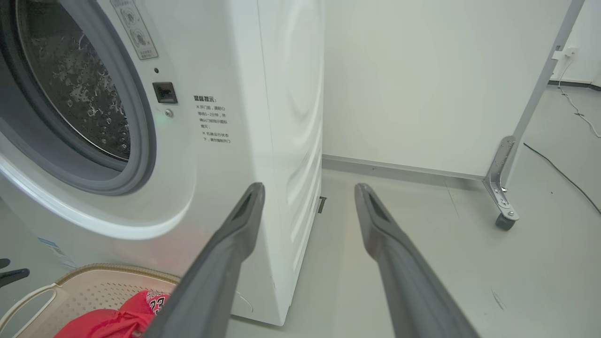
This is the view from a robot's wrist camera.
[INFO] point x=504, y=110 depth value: 625 mm
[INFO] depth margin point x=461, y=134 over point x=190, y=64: 506 mm
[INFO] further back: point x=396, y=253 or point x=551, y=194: point x=551, y=194
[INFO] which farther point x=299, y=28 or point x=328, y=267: point x=328, y=267
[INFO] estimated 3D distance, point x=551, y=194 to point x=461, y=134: 463 mm
